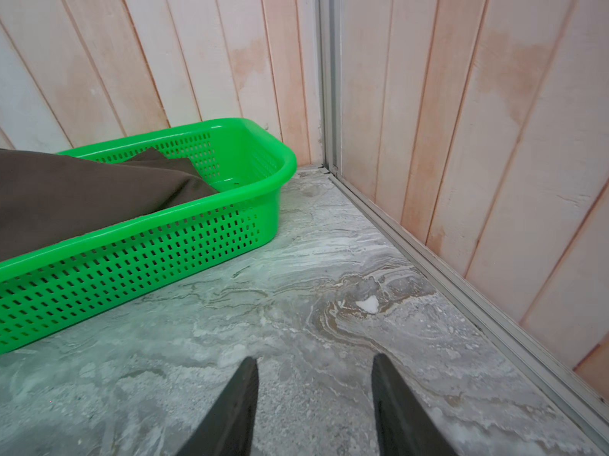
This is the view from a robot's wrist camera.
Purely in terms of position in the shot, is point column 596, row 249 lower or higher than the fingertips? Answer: Higher.
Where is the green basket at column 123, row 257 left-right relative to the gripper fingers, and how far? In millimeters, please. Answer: 165 mm left.
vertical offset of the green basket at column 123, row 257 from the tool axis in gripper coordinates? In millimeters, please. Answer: 40 mm down.
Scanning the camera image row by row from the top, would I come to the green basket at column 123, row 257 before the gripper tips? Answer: Yes.
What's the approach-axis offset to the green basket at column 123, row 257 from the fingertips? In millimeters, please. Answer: Approx. 130 mm.
